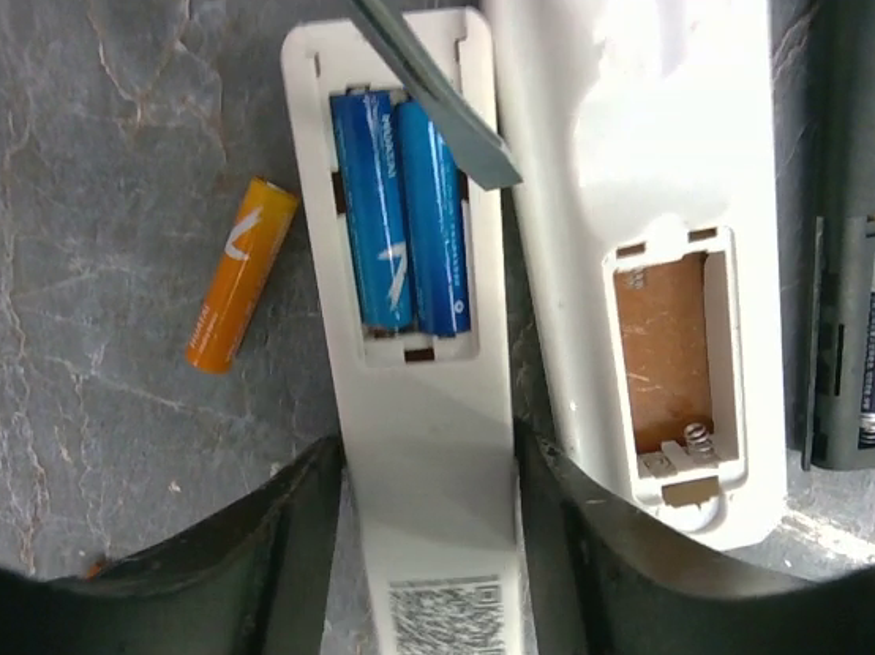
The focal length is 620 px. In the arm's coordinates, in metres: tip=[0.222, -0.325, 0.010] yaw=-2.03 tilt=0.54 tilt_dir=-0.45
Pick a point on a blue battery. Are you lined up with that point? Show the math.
Blue battery: at (362, 116)
Going straight down, the gripper lands at: (427, 450)
Error right in the image ~ -0.010 m
Error up in the image ~ 0.073 m
Image right, in the arm's axes = (cos(yaw), sin(yaw)) = (cos(-2.03), sin(-2.03)) = (-0.443, -0.896)
Image up, in the arm's axes = (-sin(yaw), cos(yaw)) = (0.896, -0.443)
Move = error right * image right + error up * image up = -0.010 * (-0.443, -0.896) + 0.073 * (0.896, -0.443) = (0.070, -0.023) m
Goal = tip + move = (0.222, -0.325) + (0.070, -0.023) = (0.292, -0.348) m
Distance to move = sqrt(0.070**2 + (-0.023)**2) = 0.074 m
Lined up (within 0.02 m)? 0.074 >= 0.02, so no
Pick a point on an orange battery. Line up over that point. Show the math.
Orange battery: at (264, 217)
Going straight down, the gripper lands at: (427, 450)
Error right in the image ~ -0.031 m
Error up in the image ~ 0.056 m
Image right, in the arm's axes = (cos(yaw), sin(yaw)) = (cos(-2.03), sin(-2.03)) = (-0.443, -0.896)
Image up, in the arm's axes = (-sin(yaw), cos(yaw)) = (0.896, -0.443)
Move = error right * image right + error up * image up = -0.031 * (-0.443, -0.896) + 0.056 * (0.896, -0.443) = (0.064, 0.003) m
Goal = tip + move = (0.222, -0.325) + (0.064, 0.003) = (0.286, -0.322) m
Distance to move = sqrt(0.064**2 + 0.003**2) = 0.064 m
Lined up to begin with (within 0.02 m)? 0.064 >= 0.02, so no
